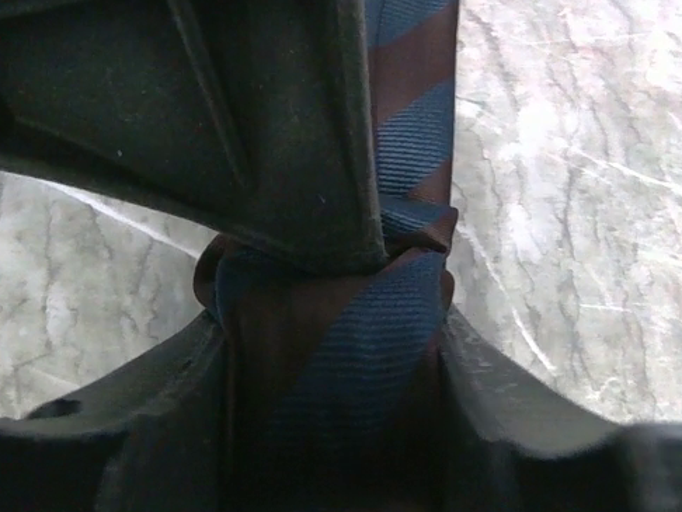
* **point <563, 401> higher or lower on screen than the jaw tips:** lower
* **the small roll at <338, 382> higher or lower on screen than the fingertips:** lower
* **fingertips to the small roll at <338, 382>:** 3.9 centimeters
